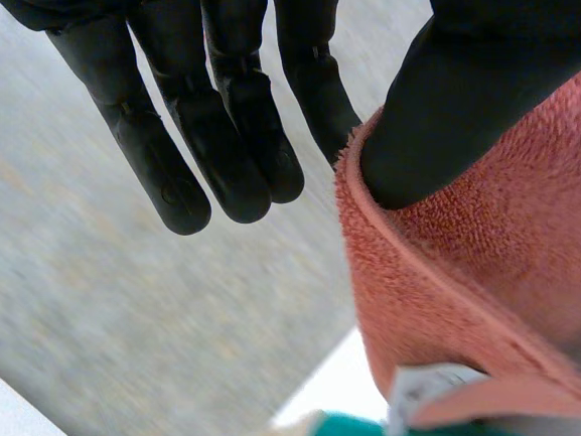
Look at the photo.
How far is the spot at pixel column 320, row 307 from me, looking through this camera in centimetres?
71 centimeters, roughly.

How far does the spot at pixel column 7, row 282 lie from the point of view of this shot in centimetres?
Close to 59 centimeters.

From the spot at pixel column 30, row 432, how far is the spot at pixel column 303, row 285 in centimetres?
I'd say 48 centimeters.

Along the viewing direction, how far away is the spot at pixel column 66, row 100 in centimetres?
Somewhere near 61 centimeters.

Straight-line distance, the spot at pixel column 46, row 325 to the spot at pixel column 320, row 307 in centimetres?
It comes to 44 centimeters.

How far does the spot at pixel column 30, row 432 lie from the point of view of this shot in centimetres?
The camera is 58 centimeters from the spot at pixel column 30, row 432.

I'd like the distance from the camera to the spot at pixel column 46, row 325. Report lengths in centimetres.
Estimated at 60 centimeters.

